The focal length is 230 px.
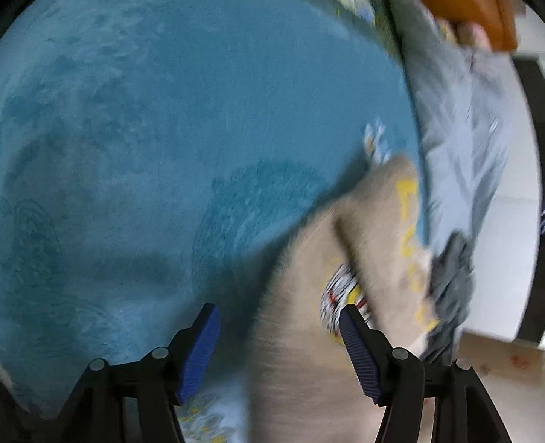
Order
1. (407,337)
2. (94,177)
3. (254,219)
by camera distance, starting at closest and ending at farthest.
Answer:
1. (94,177)
2. (254,219)
3. (407,337)

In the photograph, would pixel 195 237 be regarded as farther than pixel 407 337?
No

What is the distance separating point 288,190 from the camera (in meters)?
0.22

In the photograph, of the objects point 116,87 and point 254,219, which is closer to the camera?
point 116,87

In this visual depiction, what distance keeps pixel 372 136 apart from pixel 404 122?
14.2 centimetres

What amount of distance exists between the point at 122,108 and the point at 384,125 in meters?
0.34

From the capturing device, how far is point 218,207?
0.575 feet

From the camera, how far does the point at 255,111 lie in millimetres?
191

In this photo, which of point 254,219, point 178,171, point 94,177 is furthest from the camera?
point 254,219

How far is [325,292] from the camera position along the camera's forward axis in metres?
0.21

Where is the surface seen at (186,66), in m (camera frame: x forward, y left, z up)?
(0.149, 0.071, 0.130)

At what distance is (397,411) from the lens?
0.04 m

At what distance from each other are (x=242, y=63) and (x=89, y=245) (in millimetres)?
196

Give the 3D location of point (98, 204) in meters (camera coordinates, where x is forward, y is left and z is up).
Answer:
(0.122, 0.116, 0.014)

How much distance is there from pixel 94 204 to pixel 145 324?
0.09 meters

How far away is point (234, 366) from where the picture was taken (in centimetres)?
18.3

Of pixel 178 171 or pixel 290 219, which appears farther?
pixel 290 219

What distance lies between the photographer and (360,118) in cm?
27.7

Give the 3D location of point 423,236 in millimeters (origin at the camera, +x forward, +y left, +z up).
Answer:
(422, -329, -26)

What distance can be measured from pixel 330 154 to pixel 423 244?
13.12 inches

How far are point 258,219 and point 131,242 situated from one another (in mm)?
105

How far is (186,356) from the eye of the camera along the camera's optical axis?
69 mm

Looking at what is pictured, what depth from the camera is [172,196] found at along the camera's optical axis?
6.06 inches
